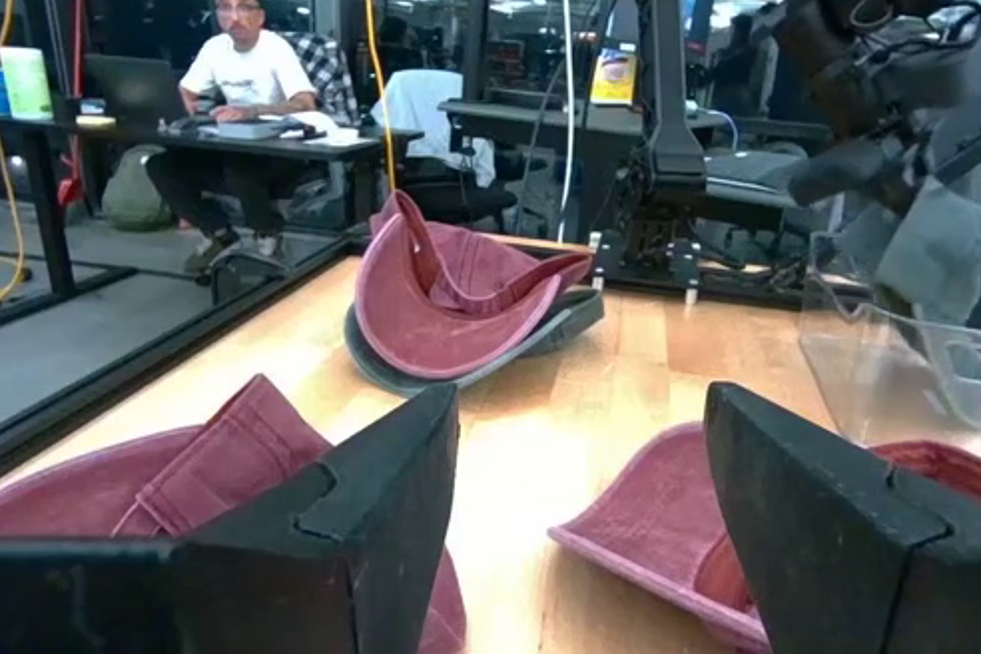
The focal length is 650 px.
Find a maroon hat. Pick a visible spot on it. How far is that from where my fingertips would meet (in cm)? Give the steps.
Where the fingertips would meet: at (588, 415), depth ≈ 11.0 cm
Maroon hat: at (453, 294), depth ≈ 58.8 cm
Ahead = object depth − fingertip depth = 58.8 − 11.0 = 47.8 cm
Right of the fingertips ≈ -7.8 cm
Down from the fingertips ≈ -2.6 cm
Total distance = √(ahead² + right² + down²) = √(47.8² + (-7.8)² + (-2.6)²) = 48.5 cm
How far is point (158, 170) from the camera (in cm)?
265.9
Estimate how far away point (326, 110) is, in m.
2.858
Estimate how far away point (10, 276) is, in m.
3.442
